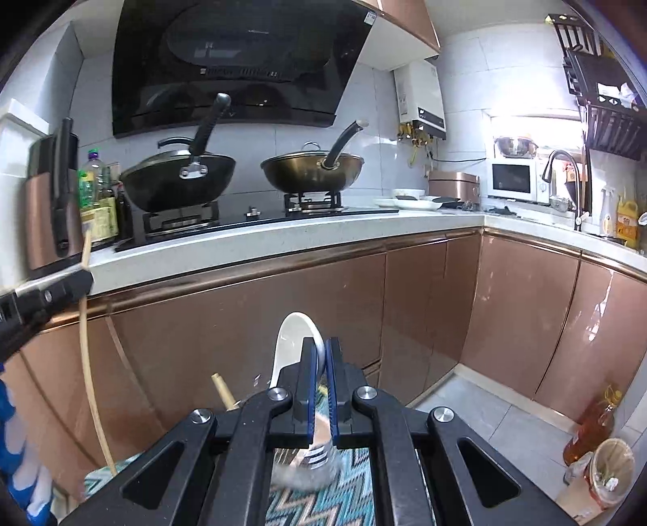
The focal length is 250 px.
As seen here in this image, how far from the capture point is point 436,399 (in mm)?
964

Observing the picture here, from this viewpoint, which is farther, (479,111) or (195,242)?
(479,111)

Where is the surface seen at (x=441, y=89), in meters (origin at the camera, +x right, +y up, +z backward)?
(0.831, 1.312, -1.163)

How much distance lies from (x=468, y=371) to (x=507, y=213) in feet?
2.886

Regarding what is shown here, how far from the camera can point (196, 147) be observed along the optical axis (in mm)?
385

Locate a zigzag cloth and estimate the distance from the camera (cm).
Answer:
(356, 478), 29.5 cm

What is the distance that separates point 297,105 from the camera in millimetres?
799

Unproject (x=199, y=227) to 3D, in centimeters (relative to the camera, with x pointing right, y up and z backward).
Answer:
(-29.0, 13.2, -54.4)

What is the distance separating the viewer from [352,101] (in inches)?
39.73

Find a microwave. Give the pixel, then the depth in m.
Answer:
(514, 178), 0.994 m

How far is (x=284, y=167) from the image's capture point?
639 mm

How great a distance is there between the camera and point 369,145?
1130mm

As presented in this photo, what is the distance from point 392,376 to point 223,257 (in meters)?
0.623

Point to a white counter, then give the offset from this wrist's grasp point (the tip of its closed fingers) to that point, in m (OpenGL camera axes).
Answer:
[283, 239], offset (-0.061, 0.107, -0.280)

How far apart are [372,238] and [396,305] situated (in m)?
0.207

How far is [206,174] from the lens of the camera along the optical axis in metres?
0.471

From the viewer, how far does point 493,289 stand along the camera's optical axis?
2.786 feet

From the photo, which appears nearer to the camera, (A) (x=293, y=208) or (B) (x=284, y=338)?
(B) (x=284, y=338)

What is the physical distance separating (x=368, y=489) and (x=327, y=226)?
1.487ft

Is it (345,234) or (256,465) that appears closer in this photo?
(256,465)

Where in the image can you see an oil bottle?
(595,425)

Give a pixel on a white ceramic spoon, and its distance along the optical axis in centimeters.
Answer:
[293, 336], 14.7 centimeters

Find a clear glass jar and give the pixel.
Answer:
(303,465)
